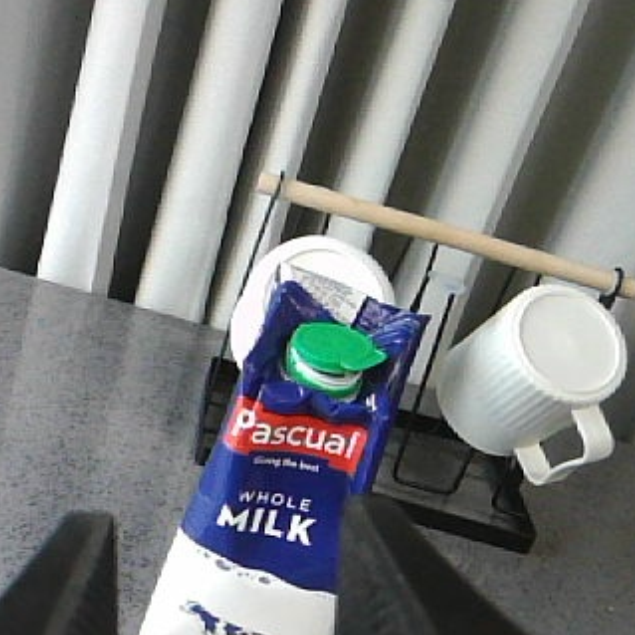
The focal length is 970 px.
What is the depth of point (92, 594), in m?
0.100
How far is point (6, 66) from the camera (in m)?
0.734
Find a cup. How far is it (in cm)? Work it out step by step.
Location: (534, 375)
Endpoints: (476, 447), (618, 328)
Apparent span = sqrt((618 - 476)**2 + (447 - 328)**2) = 185 px
Actual span ~ 11.6 cm
Distance from the camera = focal length * actual span / apparent span = 970 * 11.6 / 185 = 60.8 cm
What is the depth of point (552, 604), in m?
0.592
